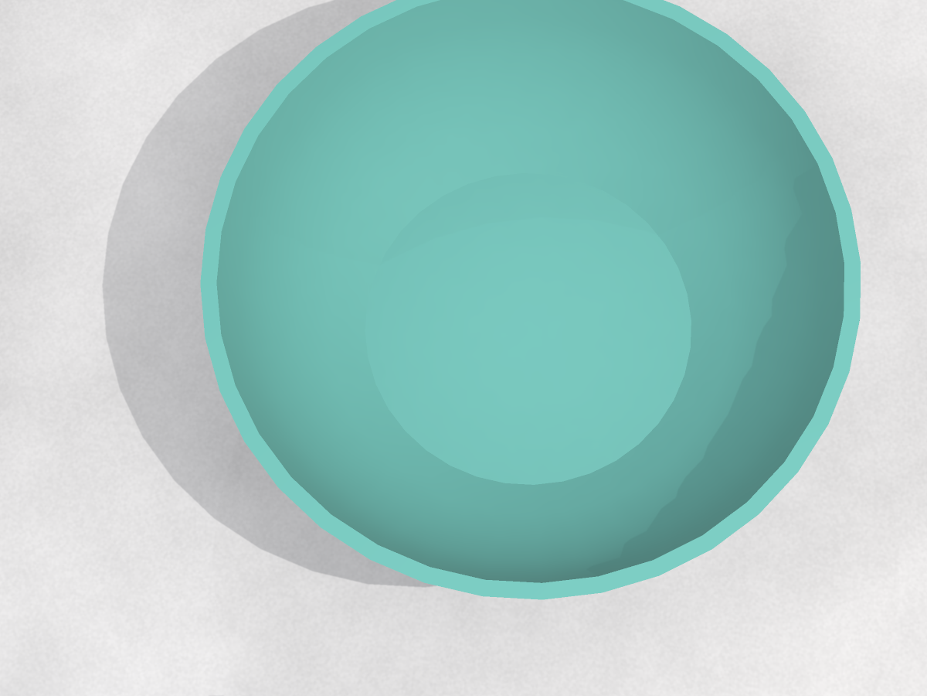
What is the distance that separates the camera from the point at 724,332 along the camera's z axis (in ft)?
1.491

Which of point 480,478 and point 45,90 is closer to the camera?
point 480,478

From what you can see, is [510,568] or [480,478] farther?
[480,478]

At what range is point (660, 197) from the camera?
1.523 ft

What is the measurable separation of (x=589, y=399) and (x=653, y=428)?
0.045 feet

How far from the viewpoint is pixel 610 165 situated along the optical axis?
0.466 meters

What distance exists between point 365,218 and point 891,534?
0.120 m

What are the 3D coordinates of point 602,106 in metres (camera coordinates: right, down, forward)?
(0.027, -0.048, 0.462)

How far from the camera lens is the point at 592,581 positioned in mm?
413

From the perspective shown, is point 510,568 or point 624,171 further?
point 624,171

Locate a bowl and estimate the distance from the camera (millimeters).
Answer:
(531, 290), 462 millimeters

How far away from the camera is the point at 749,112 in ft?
1.464

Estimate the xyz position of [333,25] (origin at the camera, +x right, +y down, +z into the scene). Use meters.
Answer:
(-0.027, -0.067, 0.484)

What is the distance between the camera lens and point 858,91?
478mm

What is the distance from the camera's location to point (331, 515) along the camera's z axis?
16.41 inches

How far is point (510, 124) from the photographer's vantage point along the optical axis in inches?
18.35

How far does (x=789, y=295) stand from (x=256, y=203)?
0.337ft

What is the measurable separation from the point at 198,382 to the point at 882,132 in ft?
0.483
